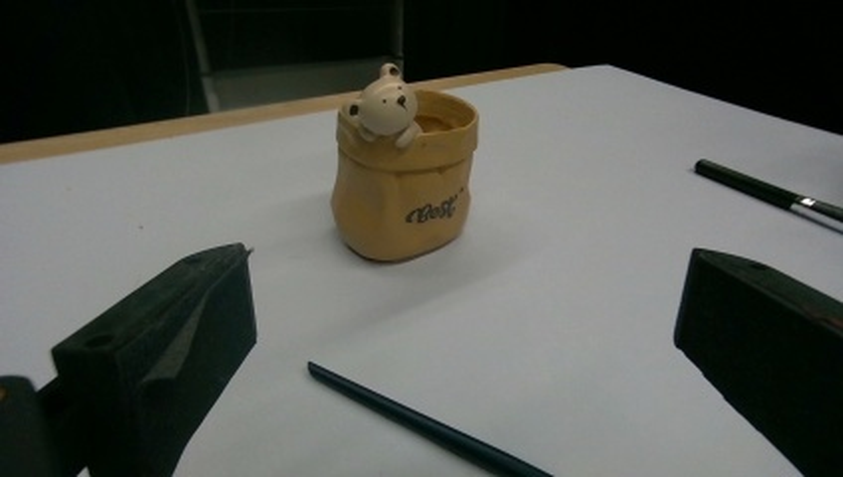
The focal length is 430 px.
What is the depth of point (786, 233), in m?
0.30
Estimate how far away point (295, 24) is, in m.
1.58
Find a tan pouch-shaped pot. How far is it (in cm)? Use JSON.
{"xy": [402, 197], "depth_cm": 22.5}
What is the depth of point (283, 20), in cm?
155.7
